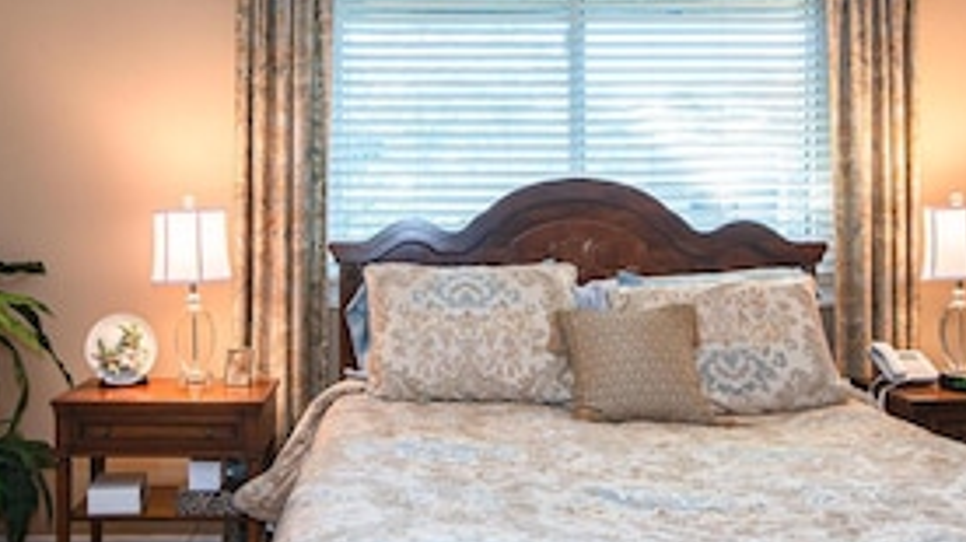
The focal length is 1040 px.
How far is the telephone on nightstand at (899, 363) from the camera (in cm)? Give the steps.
Edges: (869, 358), (939, 374)
Physical size ≈ 24.4 cm
Size in the image = √((939 - 869)² + (374 - 358)²) = 72 px
Distance from the camera = focal length × physical size / size in the image = 1040 × 24.4 / 72 = 352.4 cm
